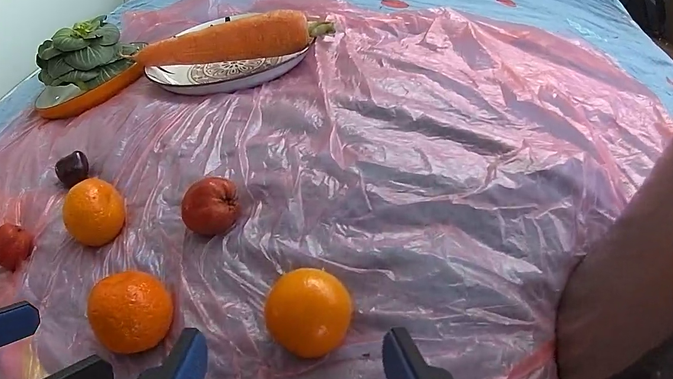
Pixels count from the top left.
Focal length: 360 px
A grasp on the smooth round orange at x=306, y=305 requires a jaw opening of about 0.037 metres.
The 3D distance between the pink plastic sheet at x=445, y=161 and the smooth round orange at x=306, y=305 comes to 0.127 metres.
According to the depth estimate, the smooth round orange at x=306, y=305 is 0.148 metres from the camera.
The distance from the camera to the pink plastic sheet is 0.203 metres.
